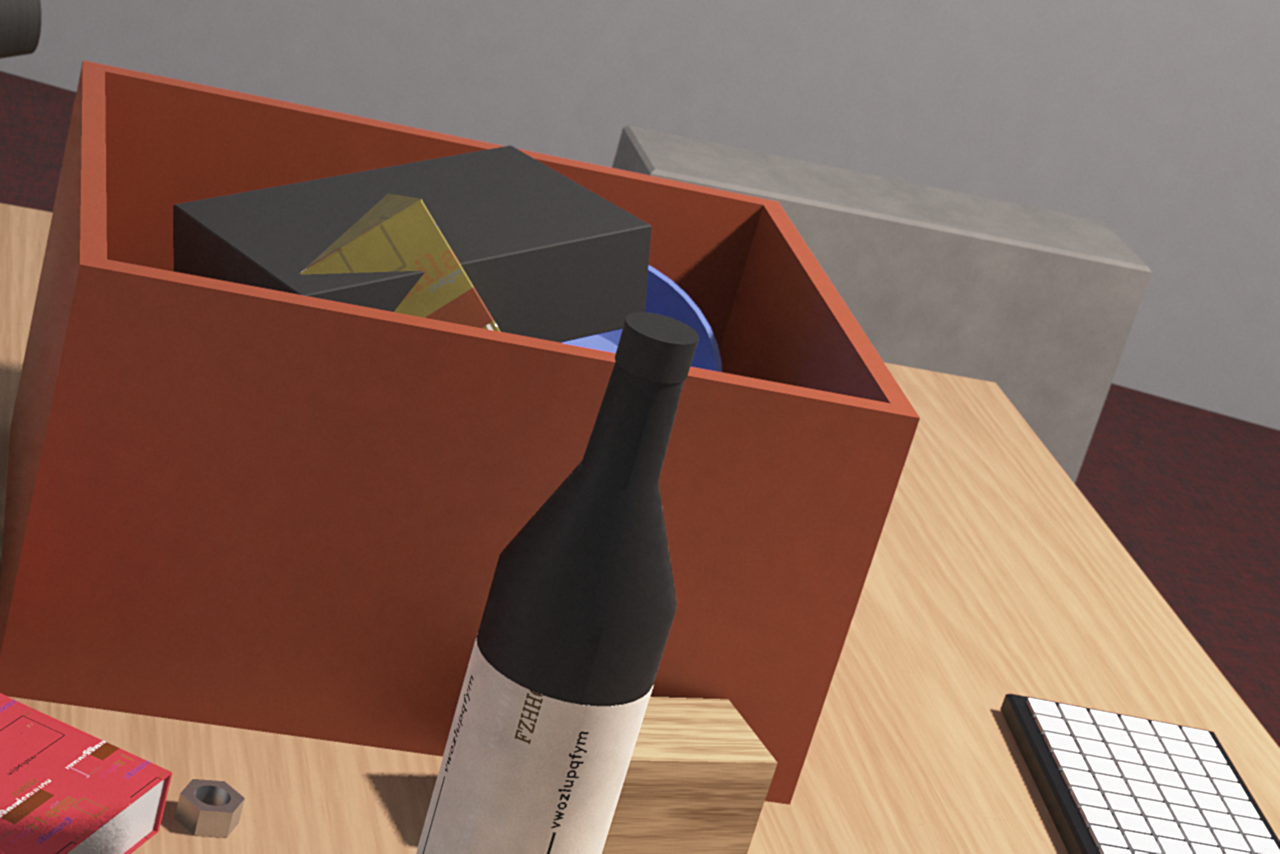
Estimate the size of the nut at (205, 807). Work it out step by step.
Actual span ≈ 2.9 cm
Opposite edges: (178, 801), (240, 815)
Span in the image = √((240 - 178)² + (815 - 801)²) = 64 px
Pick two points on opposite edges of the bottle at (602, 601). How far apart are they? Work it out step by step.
Actual span ≈ 7.4 cm
Opposite edges: (495, 572), (672, 621)
Span in the image = √((672 - 495)² + (621 - 572)²) = 184 px
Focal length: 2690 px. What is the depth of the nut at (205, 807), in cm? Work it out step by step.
Depth = focal length · actual span / span in the image = 2690 · 2.9 / 64 = 121.9 cm
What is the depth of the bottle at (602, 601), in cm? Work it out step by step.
Depth = focal length · actual span / span in the image = 2690 · 7.4 / 184 = 108.2 cm
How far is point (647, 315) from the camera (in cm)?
106.7
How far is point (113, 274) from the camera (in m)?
1.18
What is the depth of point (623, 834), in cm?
126.7
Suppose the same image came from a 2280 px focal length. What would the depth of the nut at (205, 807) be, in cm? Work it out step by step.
Depth = focal length · actual span / span in the image = 2280 · 2.9 / 64 = 103.3 cm
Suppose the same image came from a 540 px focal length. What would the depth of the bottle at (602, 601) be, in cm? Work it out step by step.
Depth = focal length · actual span / span in the image = 540 · 7.4 / 184 = 21.7 cm
